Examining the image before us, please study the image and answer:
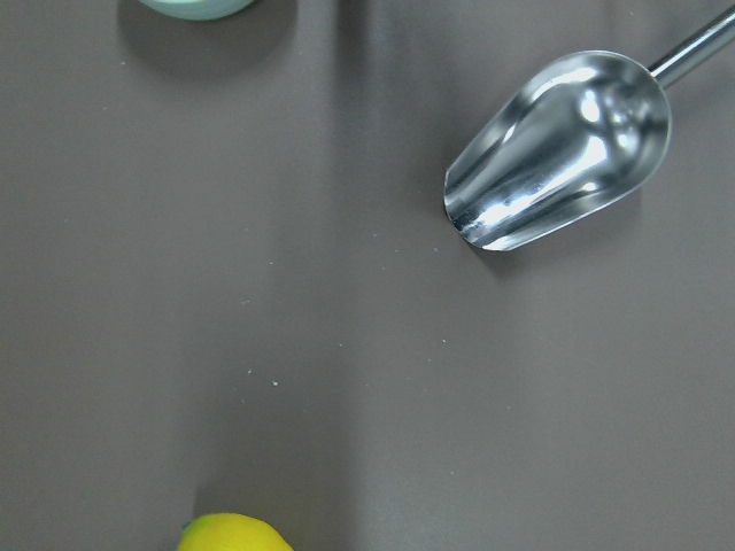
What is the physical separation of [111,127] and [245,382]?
0.21 m

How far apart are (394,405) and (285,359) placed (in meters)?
0.08

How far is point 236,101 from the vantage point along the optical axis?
38.4 cm

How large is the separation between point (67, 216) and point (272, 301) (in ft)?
0.53

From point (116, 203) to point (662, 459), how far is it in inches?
16.10

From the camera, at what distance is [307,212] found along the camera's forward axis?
37.2 cm

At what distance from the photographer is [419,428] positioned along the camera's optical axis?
0.35m

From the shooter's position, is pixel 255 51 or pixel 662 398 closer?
pixel 662 398

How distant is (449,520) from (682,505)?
0.15m

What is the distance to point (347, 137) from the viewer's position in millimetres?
377

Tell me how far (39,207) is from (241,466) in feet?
0.77

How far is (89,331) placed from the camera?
1.210 ft

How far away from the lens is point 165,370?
14.32 inches

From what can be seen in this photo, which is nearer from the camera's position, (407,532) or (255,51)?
(407,532)

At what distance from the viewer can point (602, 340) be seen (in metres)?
0.35

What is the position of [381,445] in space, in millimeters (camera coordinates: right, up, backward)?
(9, -114, -352)

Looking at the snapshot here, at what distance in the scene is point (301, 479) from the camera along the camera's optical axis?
35.2cm

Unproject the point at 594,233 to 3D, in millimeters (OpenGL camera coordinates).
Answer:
(154, 27, -362)

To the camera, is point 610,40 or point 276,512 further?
point 610,40

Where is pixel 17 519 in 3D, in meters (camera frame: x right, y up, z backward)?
(-0.237, -0.166, -0.355)

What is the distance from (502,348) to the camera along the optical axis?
1.168 feet
